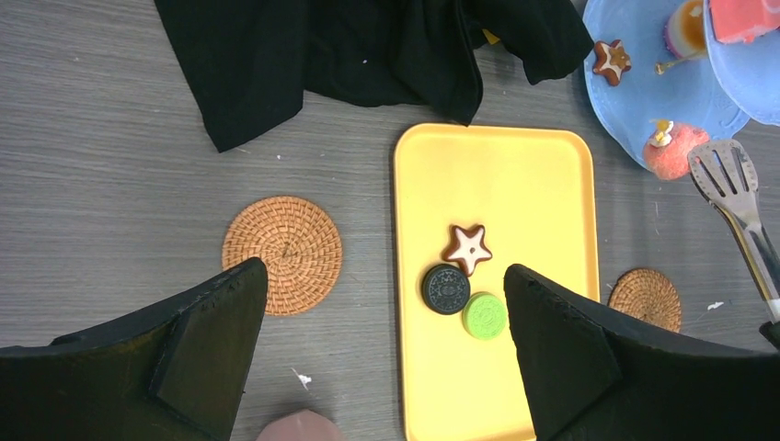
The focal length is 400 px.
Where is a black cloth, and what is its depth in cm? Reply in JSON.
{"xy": [374, 52], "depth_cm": 33.7}
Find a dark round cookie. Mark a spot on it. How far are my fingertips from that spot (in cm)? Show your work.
Where the fingertips would meet: at (383, 270), depth ≈ 14.9 cm
Dark round cookie: at (445, 282), depth ≈ 35.8 cm
Ahead = object depth - fingertip depth = 35.8 - 14.9 = 20.9 cm
Right of the fingertips ≈ 5.3 cm
Down from the fingertips ≈ 3.6 cm
Distance = sqrt(ahead^2 + right^2 + down^2) = sqrt(20.9^2 + 5.3^2 + 3.6^2) = 21.9 cm
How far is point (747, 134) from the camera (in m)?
0.51
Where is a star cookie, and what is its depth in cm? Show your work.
Location: (466, 252)
Edges: (467, 230), (467, 276)
Size in the image = 276 - 230 = 46 px
Real size ≈ 4.3 cm
Depth = focal length * real size / size in the image = 400 * 4.3 / 46 = 37.4 cm
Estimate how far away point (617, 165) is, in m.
0.44
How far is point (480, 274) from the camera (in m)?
0.38
